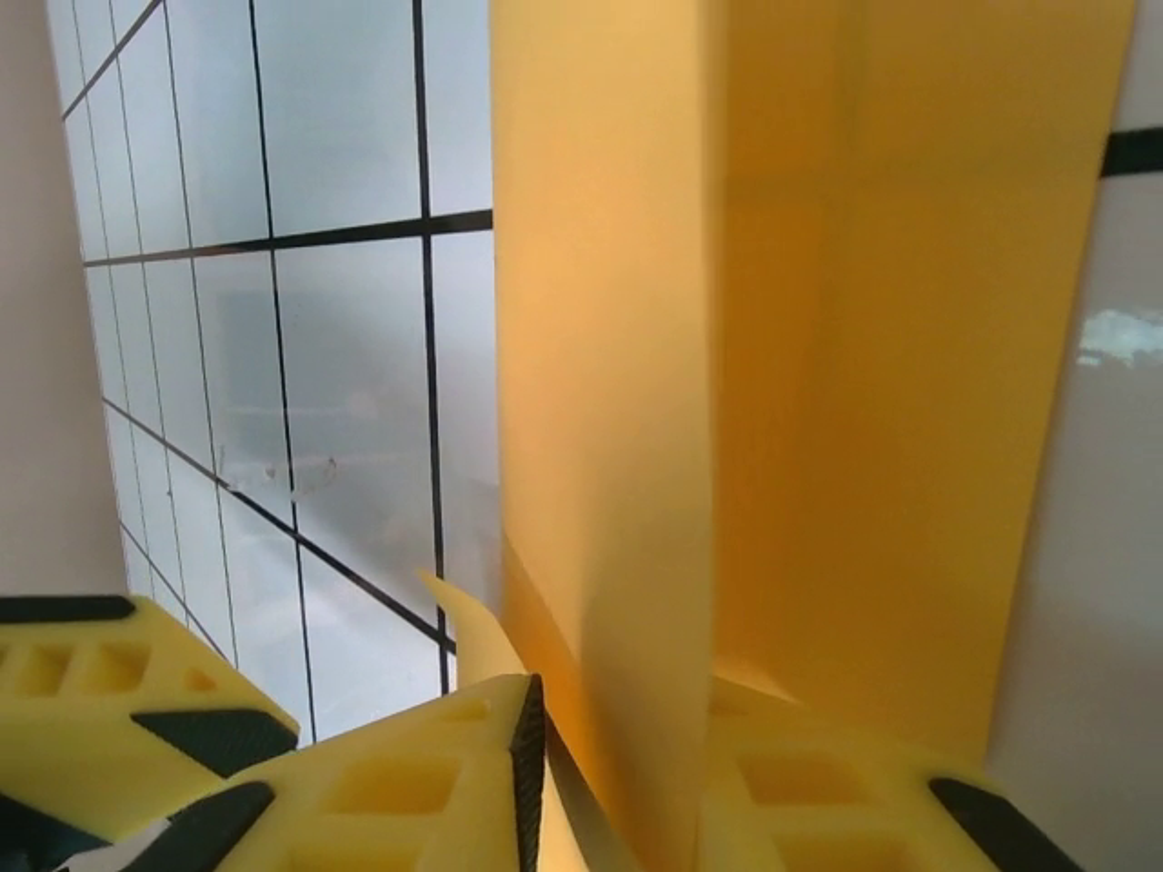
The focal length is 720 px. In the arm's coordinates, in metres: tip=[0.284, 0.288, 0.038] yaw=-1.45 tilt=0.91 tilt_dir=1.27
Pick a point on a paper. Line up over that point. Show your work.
Paper: at (873, 364)
Spot straight below the gripper: (726, 650)
Error right in the image ≈ 0.023 m
Error up in the image ≈ 0.043 m
Image right, in the arm's axes = (cos(yaw), sin(yaw)) = (cos(-1.45), sin(-1.45)) = (0.121, -0.993)
Image up, in the arm's axes = (-sin(yaw), cos(yaw)) = (0.993, 0.121)
Move = error right × image right + error up × image up = 0.023 × (0.121, -0.993) + 0.043 × (0.993, 0.121) = (0.045, -0.018) m
Goal = tip + move = (0.284, 0.288) + (0.045, -0.018) = (0.329, 0.270) m
Length of the move = √(0.045² + (-0.018)²) = 0.048 m
Lined up before moving (within 0.02 m)? 0.048 ≥ 0.02, so no
